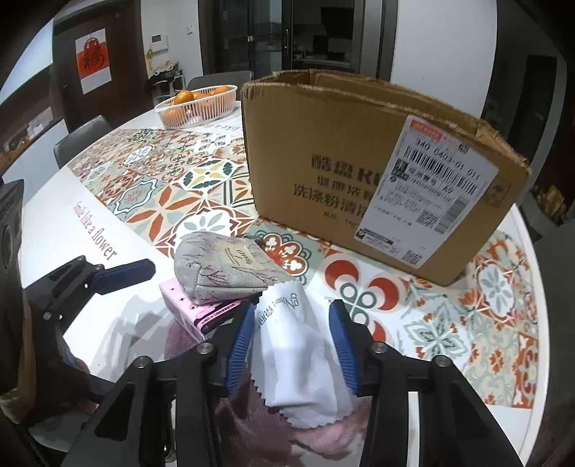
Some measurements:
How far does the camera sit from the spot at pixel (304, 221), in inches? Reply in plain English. Approximately 8.8 inches.
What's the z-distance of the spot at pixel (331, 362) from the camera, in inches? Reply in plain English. It's roughly 4.4 inches from the lens.
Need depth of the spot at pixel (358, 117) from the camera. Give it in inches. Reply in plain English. Depth: 4.8 inches.
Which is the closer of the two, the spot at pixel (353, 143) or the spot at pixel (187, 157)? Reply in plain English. The spot at pixel (353, 143), by the look of it.
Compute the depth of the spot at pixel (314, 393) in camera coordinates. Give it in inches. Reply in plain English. Somewhere near 3.5 inches.
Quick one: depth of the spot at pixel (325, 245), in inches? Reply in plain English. The depth is 9.1 inches.
